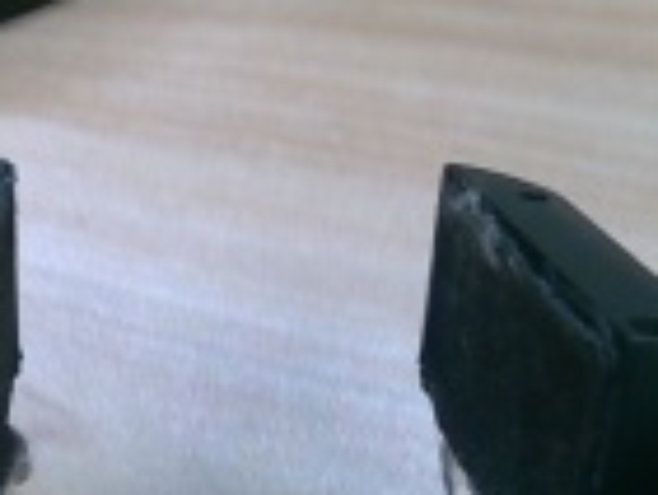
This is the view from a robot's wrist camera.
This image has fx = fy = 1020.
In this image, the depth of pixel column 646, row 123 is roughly 0.17 m.
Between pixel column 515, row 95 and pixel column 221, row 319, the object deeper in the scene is pixel column 515, row 95.
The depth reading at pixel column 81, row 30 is 0.17 m.
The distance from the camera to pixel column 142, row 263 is 0.15 m.
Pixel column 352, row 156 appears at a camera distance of 0.16 m.
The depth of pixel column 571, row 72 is 0.18 m.
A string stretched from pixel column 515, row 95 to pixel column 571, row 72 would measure 0.01 m.
